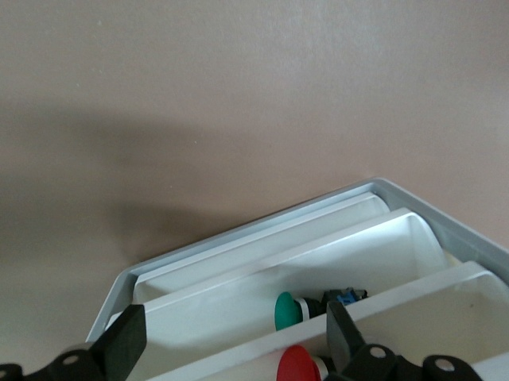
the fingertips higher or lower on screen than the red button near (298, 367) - higher
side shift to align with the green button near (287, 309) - right by 3.3 centimetres
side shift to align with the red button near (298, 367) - right by 3.2 centimetres
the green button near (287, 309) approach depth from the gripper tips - 6.3 centimetres
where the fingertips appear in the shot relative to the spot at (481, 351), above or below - above
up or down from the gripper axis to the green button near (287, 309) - down
